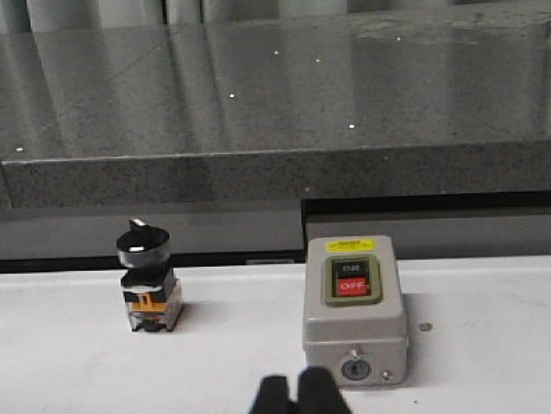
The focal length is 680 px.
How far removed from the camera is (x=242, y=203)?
20.69 inches

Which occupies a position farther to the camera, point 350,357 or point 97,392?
point 97,392

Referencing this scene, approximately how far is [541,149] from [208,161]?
23.3 cm

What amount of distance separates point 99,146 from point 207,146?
8.7 centimetres

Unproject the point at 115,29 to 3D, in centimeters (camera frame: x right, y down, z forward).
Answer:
(-23.8, -26.3, 104.3)

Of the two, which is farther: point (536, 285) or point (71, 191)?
point (71, 191)

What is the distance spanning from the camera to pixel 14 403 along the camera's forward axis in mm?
407

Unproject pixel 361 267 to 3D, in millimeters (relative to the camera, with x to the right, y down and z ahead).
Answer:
(53, 37, 415)

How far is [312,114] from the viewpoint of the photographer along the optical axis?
569 mm

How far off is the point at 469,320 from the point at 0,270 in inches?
14.87

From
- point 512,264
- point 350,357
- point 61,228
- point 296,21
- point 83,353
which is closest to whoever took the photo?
point 350,357

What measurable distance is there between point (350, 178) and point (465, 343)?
0.143 metres

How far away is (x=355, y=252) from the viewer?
0.435 meters

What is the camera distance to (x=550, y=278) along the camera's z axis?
48.2 cm

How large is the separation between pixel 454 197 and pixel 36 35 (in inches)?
29.89

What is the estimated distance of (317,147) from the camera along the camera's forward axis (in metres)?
0.491

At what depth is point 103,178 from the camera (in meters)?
0.512

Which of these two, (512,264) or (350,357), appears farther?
(512,264)

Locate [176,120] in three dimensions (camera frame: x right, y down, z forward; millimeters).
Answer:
(-84, -73, 587)

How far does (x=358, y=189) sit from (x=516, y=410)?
0.193 meters

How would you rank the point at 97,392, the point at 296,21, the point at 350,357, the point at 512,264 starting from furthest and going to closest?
the point at 296,21, the point at 512,264, the point at 97,392, the point at 350,357

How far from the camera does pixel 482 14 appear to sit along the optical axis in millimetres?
937

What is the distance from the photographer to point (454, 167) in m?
0.481
